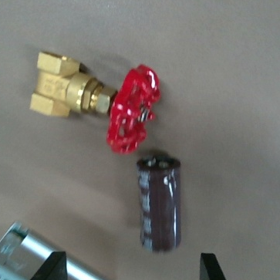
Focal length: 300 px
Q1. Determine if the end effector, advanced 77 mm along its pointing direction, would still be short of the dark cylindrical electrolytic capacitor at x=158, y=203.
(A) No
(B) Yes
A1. (A) No

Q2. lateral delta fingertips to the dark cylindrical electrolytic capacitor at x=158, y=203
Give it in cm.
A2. Right 1.5 cm

